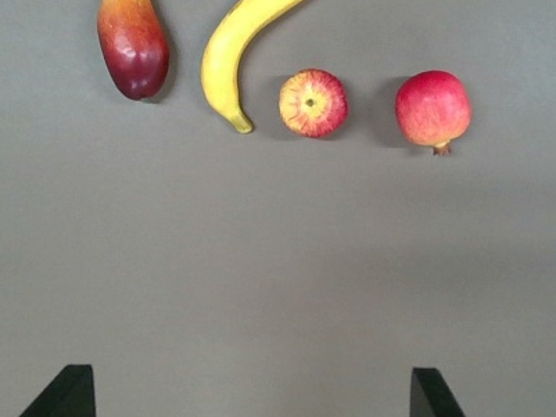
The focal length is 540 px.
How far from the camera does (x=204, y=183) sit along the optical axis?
2.020ft

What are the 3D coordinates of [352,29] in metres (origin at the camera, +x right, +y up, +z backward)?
(0.082, 0.196, -0.581)

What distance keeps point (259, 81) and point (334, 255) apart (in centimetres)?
21.7

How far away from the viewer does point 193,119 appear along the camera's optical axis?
0.60 m

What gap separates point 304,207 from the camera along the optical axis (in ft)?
2.03

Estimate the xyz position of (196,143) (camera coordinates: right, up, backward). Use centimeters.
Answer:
(-9.2, 7.4, -60.8)

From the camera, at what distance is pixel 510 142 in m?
0.60

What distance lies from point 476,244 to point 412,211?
85mm

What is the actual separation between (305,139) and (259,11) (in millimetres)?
146

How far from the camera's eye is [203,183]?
0.62 meters

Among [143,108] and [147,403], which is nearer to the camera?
[143,108]

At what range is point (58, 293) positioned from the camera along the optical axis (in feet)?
2.11

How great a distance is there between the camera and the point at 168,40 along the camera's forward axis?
587mm

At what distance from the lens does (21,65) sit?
1.952ft

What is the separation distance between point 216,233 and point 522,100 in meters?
0.38

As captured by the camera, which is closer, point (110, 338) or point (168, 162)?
point (168, 162)

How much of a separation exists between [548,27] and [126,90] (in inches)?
18.10

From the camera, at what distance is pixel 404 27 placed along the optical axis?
22.78 inches

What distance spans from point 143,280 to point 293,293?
17.7cm

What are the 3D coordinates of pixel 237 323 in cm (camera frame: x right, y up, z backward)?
(-4.8, -13.7, -64.5)

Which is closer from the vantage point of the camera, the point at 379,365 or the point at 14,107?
the point at 14,107
